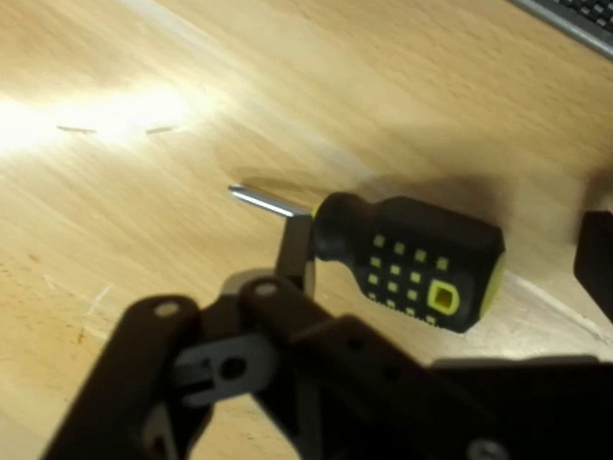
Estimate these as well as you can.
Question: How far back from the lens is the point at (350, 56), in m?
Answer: Maybe 0.165 metres.

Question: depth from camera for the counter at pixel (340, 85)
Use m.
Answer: Around 0.171 metres.

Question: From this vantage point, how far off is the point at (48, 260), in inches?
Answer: Estimated at 10.5 inches.

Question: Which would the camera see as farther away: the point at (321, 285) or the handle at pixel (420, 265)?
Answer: Looks like the point at (321, 285).

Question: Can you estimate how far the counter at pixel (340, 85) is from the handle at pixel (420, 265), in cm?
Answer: About 6.5 centimetres apart.

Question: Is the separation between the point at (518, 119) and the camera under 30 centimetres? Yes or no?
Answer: yes

